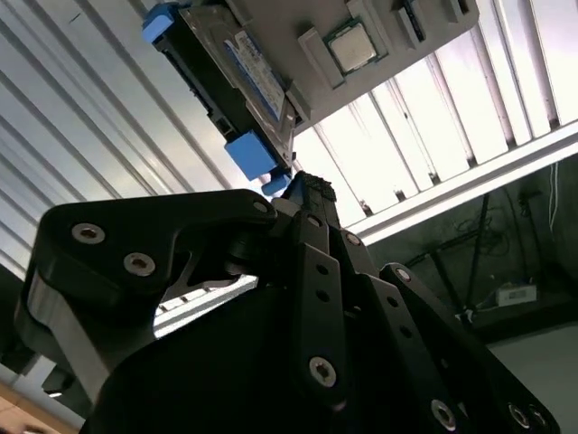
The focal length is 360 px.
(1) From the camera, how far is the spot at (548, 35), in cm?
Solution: 30.8 centimetres
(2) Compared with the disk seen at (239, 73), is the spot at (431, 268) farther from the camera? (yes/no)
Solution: yes
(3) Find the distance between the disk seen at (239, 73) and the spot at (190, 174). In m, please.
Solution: 0.205 metres
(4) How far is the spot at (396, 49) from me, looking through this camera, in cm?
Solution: 31.0 centimetres
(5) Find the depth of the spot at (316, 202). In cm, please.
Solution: 14.3 centimetres
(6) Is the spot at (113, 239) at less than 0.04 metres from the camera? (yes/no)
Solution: no
